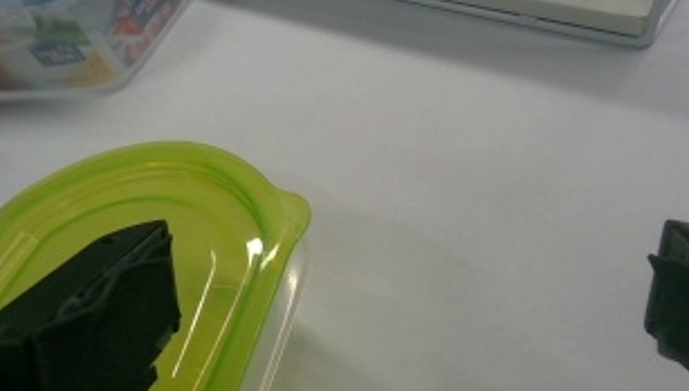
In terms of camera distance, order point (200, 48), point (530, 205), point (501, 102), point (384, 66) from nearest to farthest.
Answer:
1. point (530, 205)
2. point (501, 102)
3. point (384, 66)
4. point (200, 48)

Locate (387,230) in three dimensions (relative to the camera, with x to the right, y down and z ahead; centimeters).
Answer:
(1.7, 1.4, 19.5)

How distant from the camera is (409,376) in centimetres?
15.6

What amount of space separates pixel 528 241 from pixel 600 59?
0.109 meters

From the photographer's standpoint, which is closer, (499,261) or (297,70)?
(499,261)

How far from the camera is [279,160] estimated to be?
23.4cm

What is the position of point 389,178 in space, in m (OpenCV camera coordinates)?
(0.020, -0.007, 0.211)

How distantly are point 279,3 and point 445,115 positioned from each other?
16.4cm

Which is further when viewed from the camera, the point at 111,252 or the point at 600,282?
the point at 600,282

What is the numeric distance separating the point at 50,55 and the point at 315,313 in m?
0.220

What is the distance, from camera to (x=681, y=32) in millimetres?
224

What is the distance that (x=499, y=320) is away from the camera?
6.32 inches

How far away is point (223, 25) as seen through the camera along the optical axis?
32.8cm

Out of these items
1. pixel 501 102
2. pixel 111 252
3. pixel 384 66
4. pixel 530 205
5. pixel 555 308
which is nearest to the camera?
pixel 111 252

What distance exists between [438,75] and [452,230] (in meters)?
0.095

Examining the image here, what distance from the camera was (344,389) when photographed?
0.521 ft

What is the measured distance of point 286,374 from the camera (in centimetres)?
16.7

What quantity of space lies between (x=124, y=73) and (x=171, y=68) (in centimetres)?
2.7

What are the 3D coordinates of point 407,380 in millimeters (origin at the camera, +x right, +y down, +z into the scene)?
(20, 60, 156)

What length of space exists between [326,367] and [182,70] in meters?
0.213

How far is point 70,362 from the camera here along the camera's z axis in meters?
0.063

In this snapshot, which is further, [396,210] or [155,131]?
[155,131]

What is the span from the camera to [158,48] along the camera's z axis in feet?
1.073
